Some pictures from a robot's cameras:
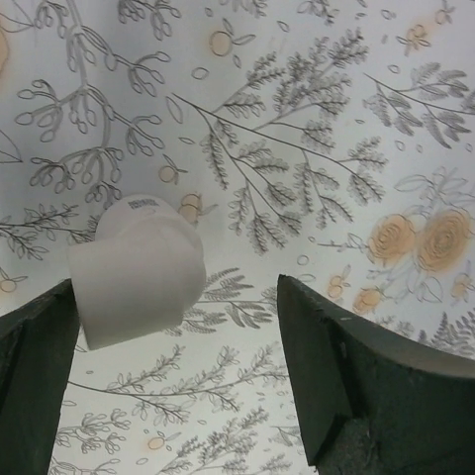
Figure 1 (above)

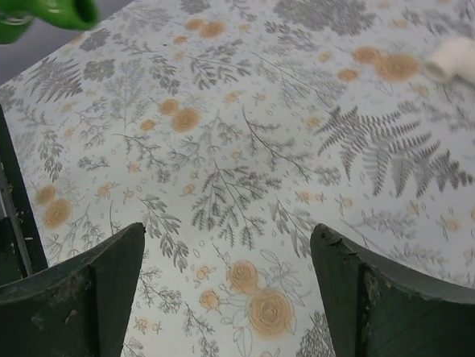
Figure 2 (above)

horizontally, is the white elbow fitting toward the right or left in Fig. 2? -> Right
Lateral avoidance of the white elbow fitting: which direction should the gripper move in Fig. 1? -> Right
